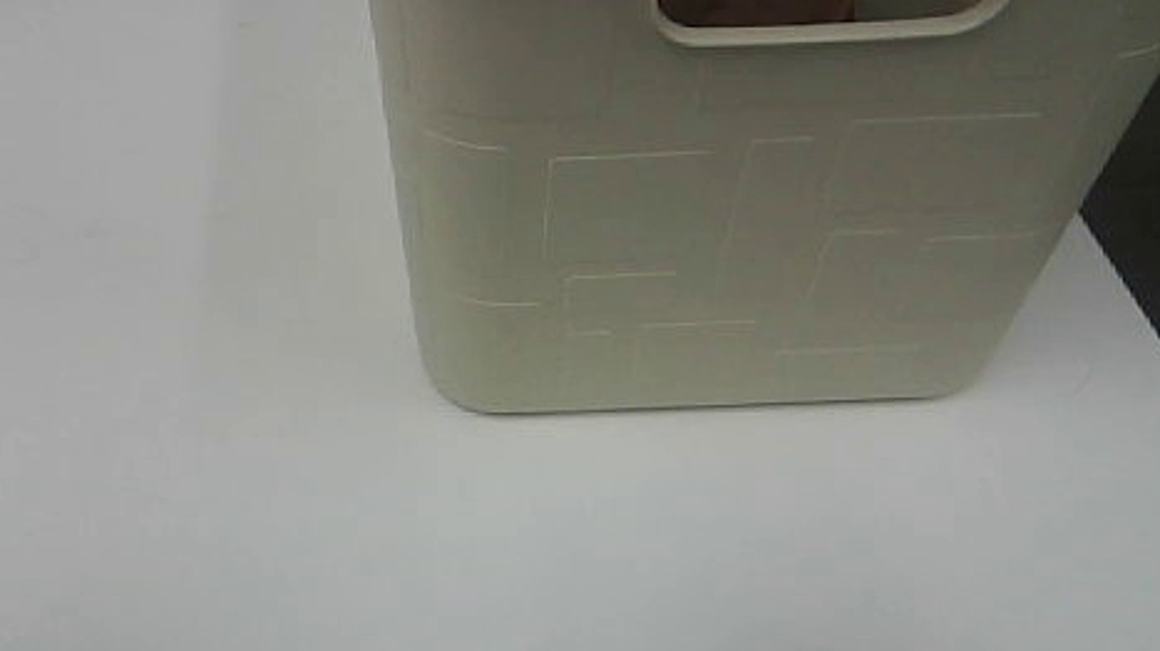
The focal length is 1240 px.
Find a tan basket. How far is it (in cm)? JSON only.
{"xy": [763, 204], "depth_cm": 38.3}
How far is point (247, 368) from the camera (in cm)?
49.1
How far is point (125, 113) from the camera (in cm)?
60.3
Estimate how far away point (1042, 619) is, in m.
0.410
